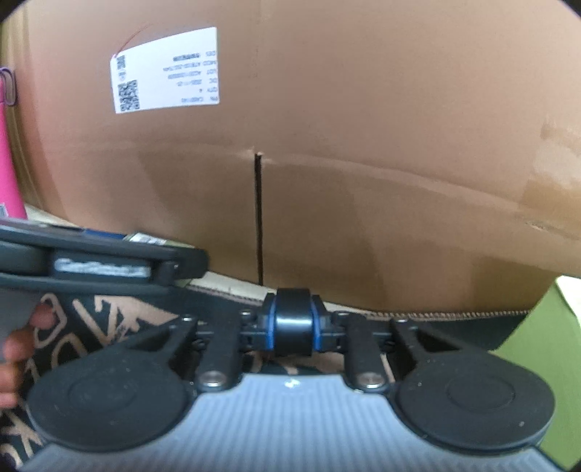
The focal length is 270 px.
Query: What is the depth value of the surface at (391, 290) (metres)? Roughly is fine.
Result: 0.16 m.
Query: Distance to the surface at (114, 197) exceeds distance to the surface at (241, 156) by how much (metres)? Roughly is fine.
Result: 0.06 m.
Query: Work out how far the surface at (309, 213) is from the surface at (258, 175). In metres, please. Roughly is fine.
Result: 0.04 m.
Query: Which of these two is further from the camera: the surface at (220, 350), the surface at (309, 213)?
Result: The surface at (309, 213).
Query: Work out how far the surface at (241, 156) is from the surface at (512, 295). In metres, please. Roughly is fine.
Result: 0.20 m.
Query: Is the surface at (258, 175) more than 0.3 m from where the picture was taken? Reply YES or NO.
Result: NO.
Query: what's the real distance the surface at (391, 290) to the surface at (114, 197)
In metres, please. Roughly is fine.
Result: 0.23 m.
